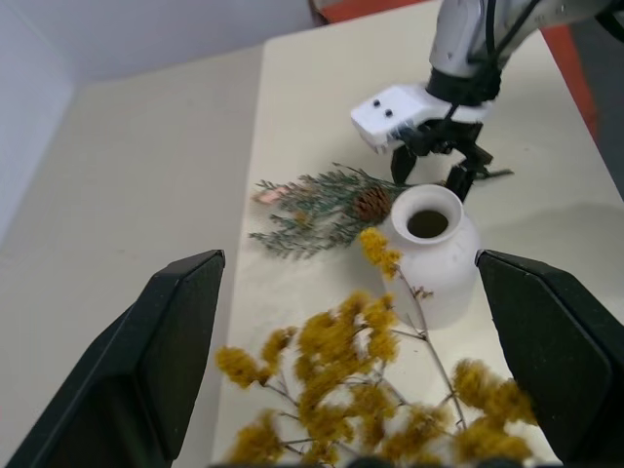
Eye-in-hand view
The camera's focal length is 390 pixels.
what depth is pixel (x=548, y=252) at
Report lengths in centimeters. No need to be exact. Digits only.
35
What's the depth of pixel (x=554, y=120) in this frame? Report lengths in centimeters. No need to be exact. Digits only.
42
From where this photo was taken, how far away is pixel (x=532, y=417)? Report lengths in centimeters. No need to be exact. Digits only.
8
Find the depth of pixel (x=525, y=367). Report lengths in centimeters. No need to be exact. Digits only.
8
